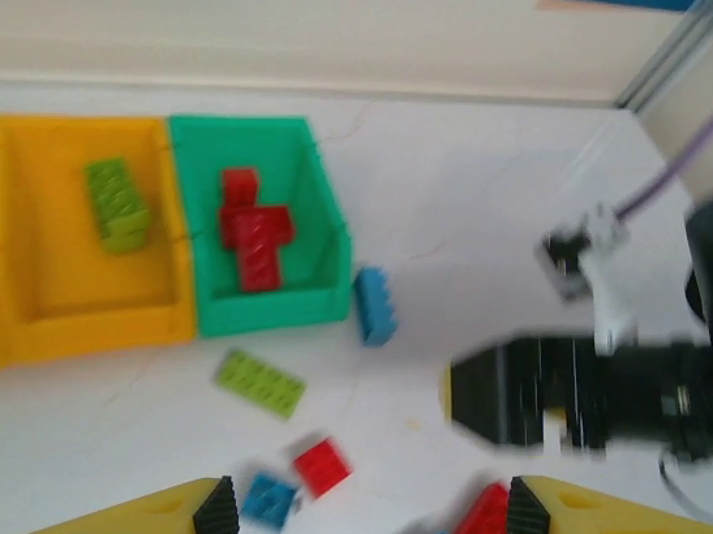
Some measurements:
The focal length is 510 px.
Does the red lego at pixel column 322, row 468 fit in 0.55 inches of space side to side? Reply YES or NO. -> NO.
What is the longest dimension of the blue brick at pixel column 377, row 315? Answer in a sentence. -> At full length, the blue brick at pixel column 377, row 315 measures close to 2.7 inches.
Compute the depth of the blue brick at pixel column 377, row 315 in camera coordinates. Answer in a sentence. -> From the viewpoint of this photo, the blue brick at pixel column 377, row 315 is 17.1 inches away.
What does the lime green brick at pixel column 247, row 377 measure across? Answer in a sentence. -> To grasp the lime green brick at pixel column 247, row 377, the gripper must open about 1.2 inches.
If you measured the lime green brick at pixel column 247, row 377 with a tape, what would you get along its longest side? Answer in a sentence. -> The length of the lime green brick at pixel column 247, row 377 is about 2.5 inches.
Estimate the distance from the camera to the lime green brick at pixel column 247, row 377. Answer in a sentence. -> The lime green brick at pixel column 247, row 377 appears at a camera distance of 15.6 inches.
